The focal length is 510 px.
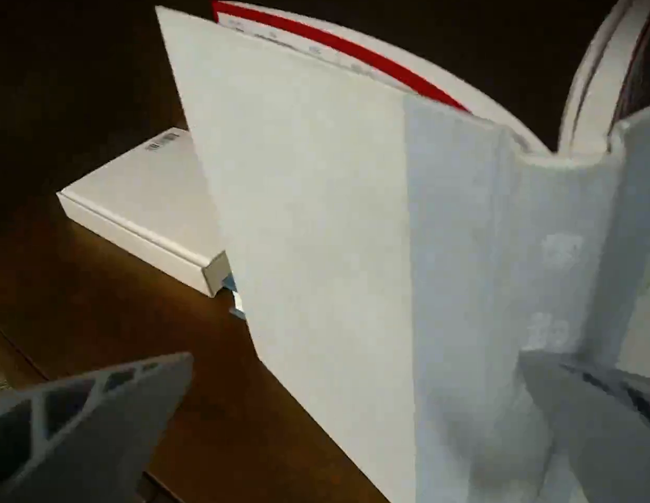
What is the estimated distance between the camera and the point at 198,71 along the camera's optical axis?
21.1 centimetres

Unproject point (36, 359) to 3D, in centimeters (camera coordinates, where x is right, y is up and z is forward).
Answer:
(-22.6, -8.6, 39.4)

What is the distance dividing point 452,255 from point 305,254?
0.300ft

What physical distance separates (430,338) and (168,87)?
19.86 inches

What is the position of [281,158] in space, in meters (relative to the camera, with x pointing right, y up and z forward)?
(-0.017, 0.034, 0.188)

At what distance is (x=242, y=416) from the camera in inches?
13.03

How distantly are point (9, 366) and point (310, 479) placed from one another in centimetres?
27.2

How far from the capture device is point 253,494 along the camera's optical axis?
291 millimetres

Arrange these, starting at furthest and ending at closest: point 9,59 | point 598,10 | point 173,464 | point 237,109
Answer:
point 9,59, point 173,464, point 598,10, point 237,109

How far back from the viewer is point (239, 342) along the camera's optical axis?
1.245ft

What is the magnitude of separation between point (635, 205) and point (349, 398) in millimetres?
173

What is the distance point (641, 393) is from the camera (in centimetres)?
8.1

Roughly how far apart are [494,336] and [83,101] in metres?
0.632

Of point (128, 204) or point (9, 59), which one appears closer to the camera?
point (128, 204)

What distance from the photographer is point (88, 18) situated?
57.6cm

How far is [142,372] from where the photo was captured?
0.313 feet

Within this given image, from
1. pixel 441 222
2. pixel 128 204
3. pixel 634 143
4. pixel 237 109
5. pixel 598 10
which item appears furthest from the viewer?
pixel 128 204

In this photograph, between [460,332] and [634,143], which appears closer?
[634,143]

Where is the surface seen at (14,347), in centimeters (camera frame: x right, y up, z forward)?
(-25.7, -8.1, 41.2)

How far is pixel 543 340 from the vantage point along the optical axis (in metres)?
0.122

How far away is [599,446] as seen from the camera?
85 mm

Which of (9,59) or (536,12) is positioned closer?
(536,12)

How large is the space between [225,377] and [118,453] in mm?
276
